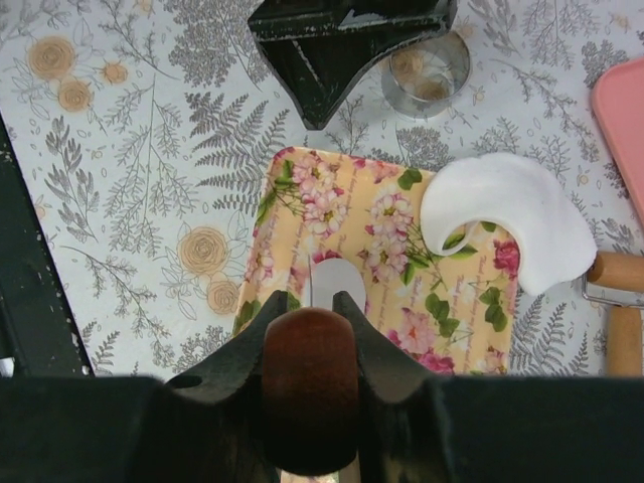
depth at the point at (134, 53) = 37.5 centimeters
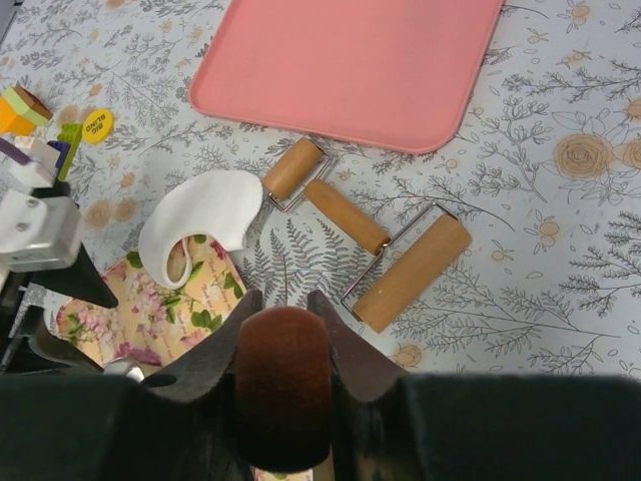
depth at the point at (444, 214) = 35.1 centimeters
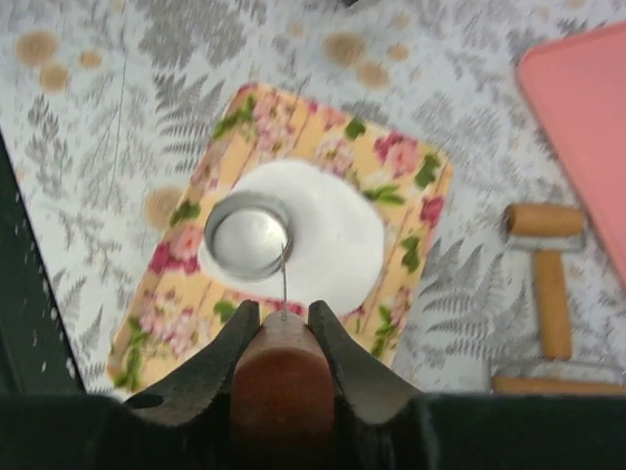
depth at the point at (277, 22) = 49.5 centimeters
